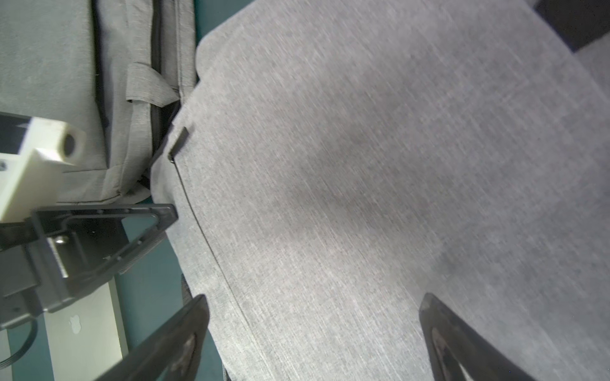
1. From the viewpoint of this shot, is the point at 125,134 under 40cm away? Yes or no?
yes
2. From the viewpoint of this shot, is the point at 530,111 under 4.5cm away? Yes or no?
no
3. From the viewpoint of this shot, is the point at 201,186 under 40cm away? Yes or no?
yes
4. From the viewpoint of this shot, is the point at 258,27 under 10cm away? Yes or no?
no
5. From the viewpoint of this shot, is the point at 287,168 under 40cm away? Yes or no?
yes
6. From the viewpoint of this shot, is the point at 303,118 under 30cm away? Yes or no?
yes
